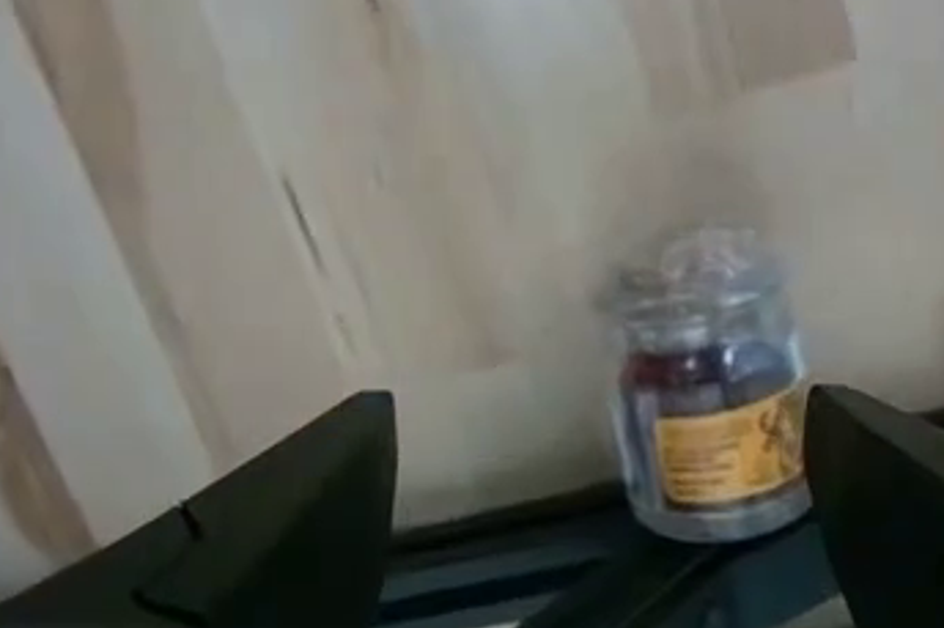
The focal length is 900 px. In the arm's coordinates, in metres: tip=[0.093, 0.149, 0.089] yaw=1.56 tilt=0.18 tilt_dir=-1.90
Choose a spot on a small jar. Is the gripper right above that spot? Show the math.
Small jar: pixel (709, 371)
Where the gripper would land: (658, 238)
Gap right in the image ≈ 0.012 m
Gap up in the image ≈ -0.017 m
Image right, in the arm's axes = (cos(yaw), sin(yaw)) = (cos(1.56), sin(1.56)) = (0.011, 1.000)
Image up, in the arm's axes = (-sin(yaw), cos(yaw)) = (-1.000, 0.011)
Move = gap right × image right + gap up × image up = 0.012 × (0.011, 1.000) + (-0.017) × (-1.000, 0.011) = (0.017, 0.012) m
Goal = tip + move = (0.093, 0.149) + (0.017, 0.012) = (0.110, 0.161) m
Length of the move = √(0.017² + 0.012²) = 0.021 m
Lined up (within 0.02 m)? 0.021 ≥ 0.02, so no
